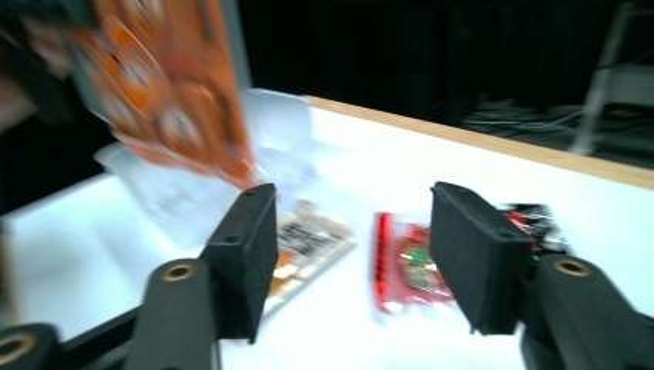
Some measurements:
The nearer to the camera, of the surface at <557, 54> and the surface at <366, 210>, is the surface at <366, 210>.
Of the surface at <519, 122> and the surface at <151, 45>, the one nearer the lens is the surface at <151, 45>.
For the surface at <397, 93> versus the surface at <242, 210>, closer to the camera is the surface at <242, 210>.
